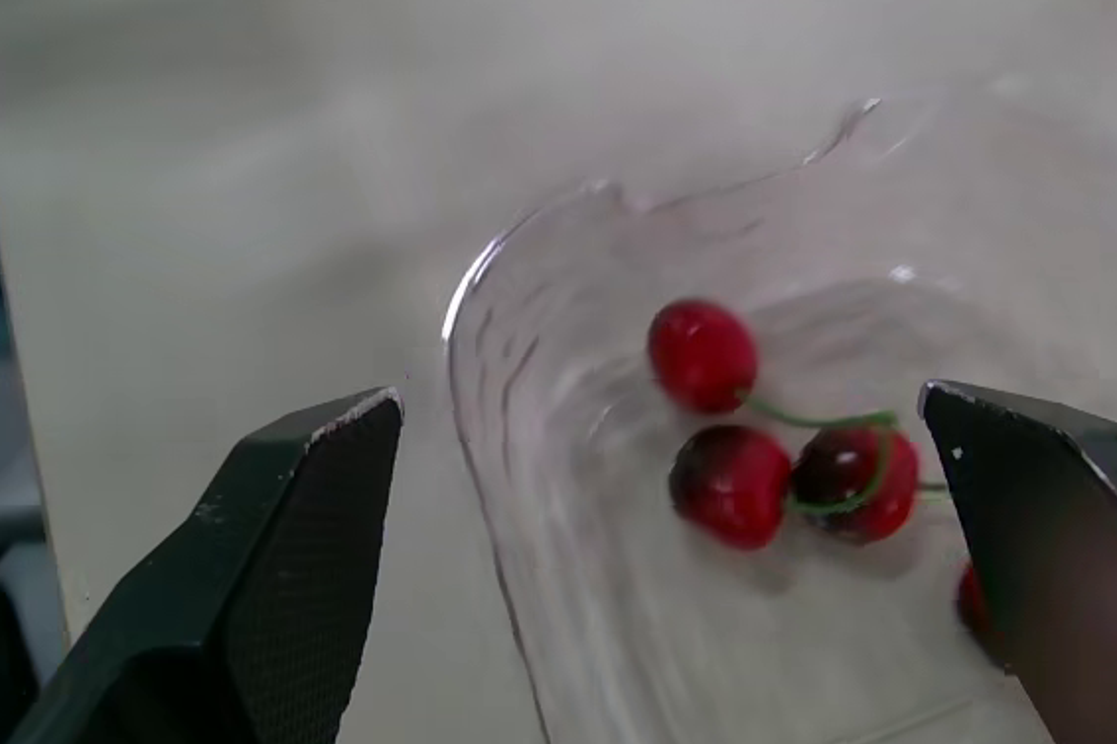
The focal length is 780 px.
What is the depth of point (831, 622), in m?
0.197
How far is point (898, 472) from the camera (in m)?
0.189
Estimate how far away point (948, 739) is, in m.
0.184
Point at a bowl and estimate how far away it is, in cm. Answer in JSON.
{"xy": [780, 683], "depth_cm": 19.4}
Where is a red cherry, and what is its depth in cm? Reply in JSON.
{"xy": [701, 348], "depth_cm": 20.4}
